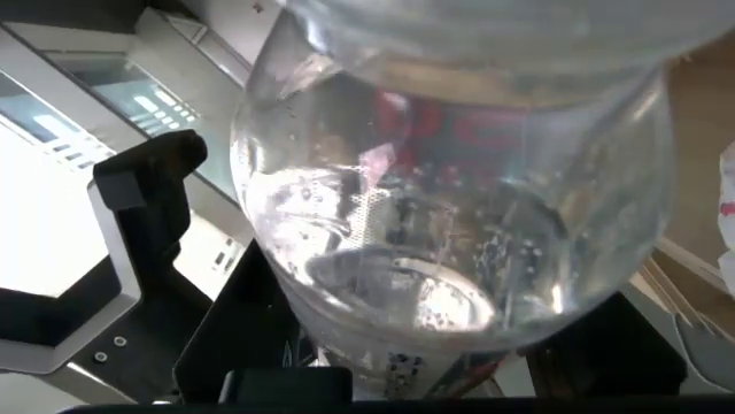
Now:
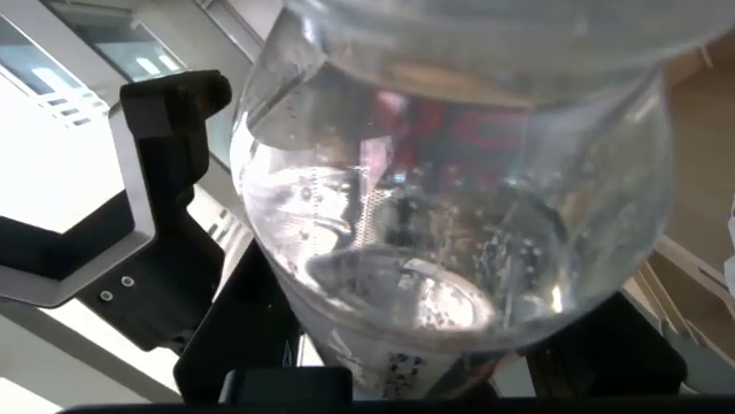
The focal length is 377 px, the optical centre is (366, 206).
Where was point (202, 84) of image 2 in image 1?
[174, 149]
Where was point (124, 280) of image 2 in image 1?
[117, 340]
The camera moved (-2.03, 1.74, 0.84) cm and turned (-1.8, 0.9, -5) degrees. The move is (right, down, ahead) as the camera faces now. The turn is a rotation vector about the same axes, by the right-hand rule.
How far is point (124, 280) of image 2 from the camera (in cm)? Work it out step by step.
Match in image 1: (117, 340)
Lens distortion: small
Without the rotation = (117, 340) rotated by (1.8, -0.9, 5) degrees = (101, 306)
Shift in y = 306 - 280 = 26 px
Pixels from centre = 306 - 206 = 100 px
Depth = (focal length * move down - pixels from centre * move ahead) / shift = (377 * 1.74 - 100 * 0.84) / 26 = (655.98 - 84) / 26 = 571.98 / 26 = 22.0 cm
